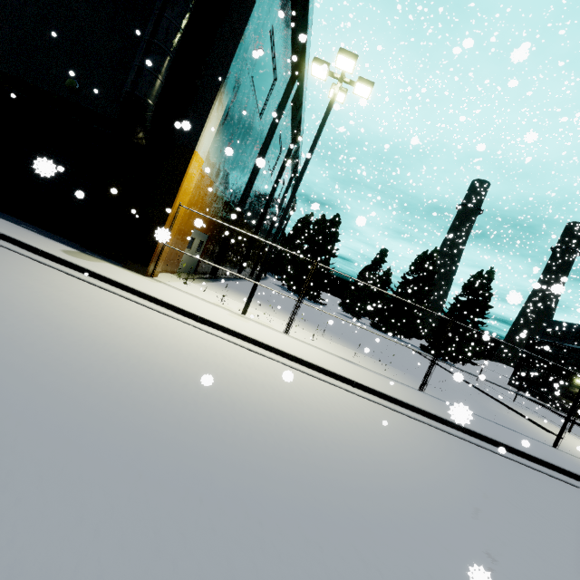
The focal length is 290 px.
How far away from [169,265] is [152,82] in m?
7.05

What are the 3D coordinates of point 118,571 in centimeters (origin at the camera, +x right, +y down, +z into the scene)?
(-120, 196, 202)

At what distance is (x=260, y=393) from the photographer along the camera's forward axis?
572 centimetres

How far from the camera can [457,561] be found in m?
3.46

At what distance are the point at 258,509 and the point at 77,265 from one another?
28.1 feet

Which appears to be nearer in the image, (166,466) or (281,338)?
(166,466)

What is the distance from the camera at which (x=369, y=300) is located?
137ft

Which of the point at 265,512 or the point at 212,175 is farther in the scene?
the point at 212,175

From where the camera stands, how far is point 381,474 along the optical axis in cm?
468

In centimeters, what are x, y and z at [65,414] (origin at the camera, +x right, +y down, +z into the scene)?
(-247, 137, 319)

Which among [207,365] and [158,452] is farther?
[207,365]

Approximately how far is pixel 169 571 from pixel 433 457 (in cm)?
587

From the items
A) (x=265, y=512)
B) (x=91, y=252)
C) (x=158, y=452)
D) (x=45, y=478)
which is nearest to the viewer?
(x=45, y=478)

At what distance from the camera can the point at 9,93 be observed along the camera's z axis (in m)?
11.3

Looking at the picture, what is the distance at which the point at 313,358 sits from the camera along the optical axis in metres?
9.15

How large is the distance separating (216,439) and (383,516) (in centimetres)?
237

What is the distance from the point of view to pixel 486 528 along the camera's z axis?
14.4 feet

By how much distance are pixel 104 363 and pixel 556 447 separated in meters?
15.9

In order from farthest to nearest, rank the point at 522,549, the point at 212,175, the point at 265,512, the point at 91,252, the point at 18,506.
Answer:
1. the point at 212,175
2. the point at 91,252
3. the point at 522,549
4. the point at 265,512
5. the point at 18,506

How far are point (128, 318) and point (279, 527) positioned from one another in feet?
18.2

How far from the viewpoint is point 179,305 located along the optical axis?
338 inches

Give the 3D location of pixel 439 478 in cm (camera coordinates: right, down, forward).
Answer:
(276, 348, 537)

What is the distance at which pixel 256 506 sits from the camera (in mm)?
3039
